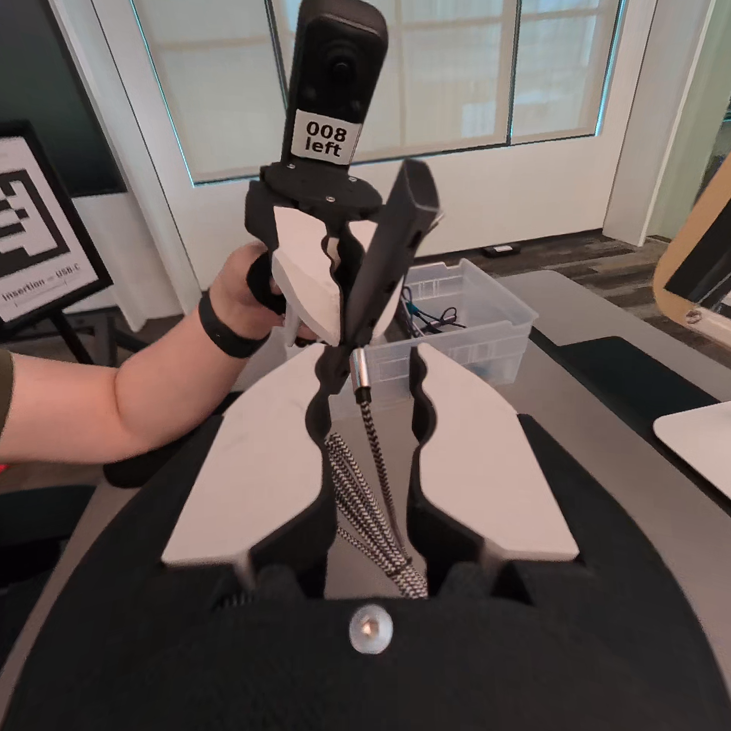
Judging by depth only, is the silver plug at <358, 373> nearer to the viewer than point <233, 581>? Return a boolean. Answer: False
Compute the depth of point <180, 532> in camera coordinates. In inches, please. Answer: The depth is 2.7 inches.
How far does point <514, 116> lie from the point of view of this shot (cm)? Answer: Depth: 268.2 centimeters.
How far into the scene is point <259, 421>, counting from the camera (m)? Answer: Maybe 0.093 meters.
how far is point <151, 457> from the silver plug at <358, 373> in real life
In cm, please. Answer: I'd say 34.7 centimeters.
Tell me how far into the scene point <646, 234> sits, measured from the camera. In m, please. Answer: Depth: 3.027 meters.
